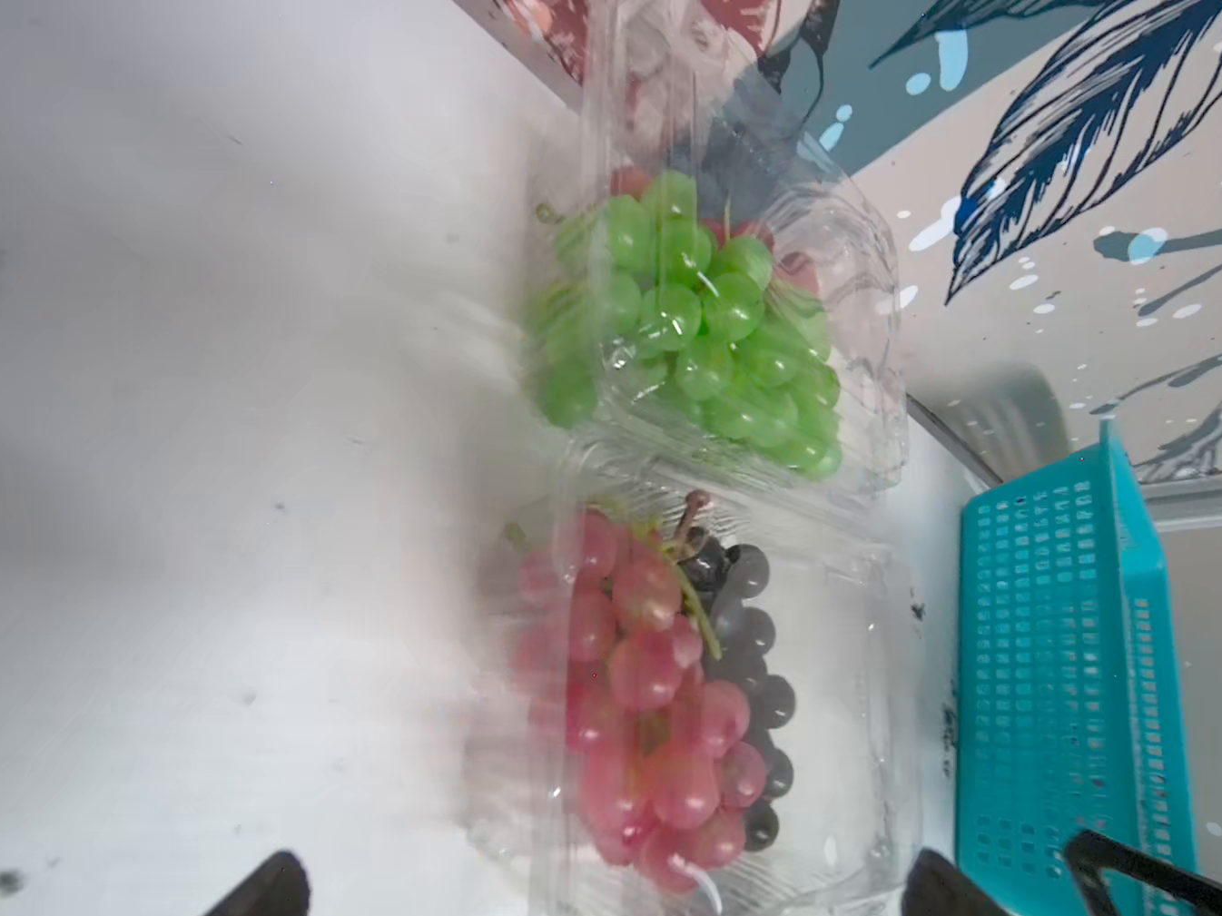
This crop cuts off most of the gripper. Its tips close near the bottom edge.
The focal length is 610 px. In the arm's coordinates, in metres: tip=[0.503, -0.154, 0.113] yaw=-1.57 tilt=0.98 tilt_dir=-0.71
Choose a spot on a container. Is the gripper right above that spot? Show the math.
Container: at (710, 315)
Going straight down, the gripper lands at: (353, 797)
Error right in the picture ≈ 0.064 m
Error up in the picture ≈ 0.126 m
Picture right, in the arm's axes = (cos(yaw), sin(yaw)) = (cos(-1.57), sin(-1.57)) = (0.001, -1.000)
Picture up, in the arm's axes = (-sin(yaw), cos(yaw)) = (1.000, 0.001)
Move = error right · picture right + error up · picture up = 0.064 · (0.001, -1.000) + 0.126 · (1.000, 0.001) = (0.126, -0.064) m
New position = tip + move = (0.503, -0.154) + (0.126, -0.064) = (0.629, -0.218) m
Length of the move = √(0.126² + (-0.064)²) = 0.141 m
Lined up (within 0.02 m)? 0.141 ≥ 0.02, so no
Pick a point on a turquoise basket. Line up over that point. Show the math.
Turquoise basket: at (1073, 720)
Going straight down, the gripper lands at: (353, 797)
Error right in the picture ≈ 0.429 m
Error up in the picture ≈ 0.003 m
Picture right, in the arm's axes = (cos(yaw), sin(yaw)) = (cos(-1.57), sin(-1.57)) = (0.001, -1.000)
Picture up, in the arm's axes = (-sin(yaw), cos(yaw)) = (1.000, 0.001)
Move = error right · picture right + error up · picture up = 0.429 · (0.001, -1.000) + 0.003 · (1.000, 0.001) = (0.003, -0.429) m
New position = tip + move = (0.503, -0.154) + (0.003, -0.429) = (0.506, -0.583) m
Length of the move = √(0.003² + (-0.429)²) = 0.429 m
Already lined up (within 0.02 m)? 0.429 ≥ 0.02, so no
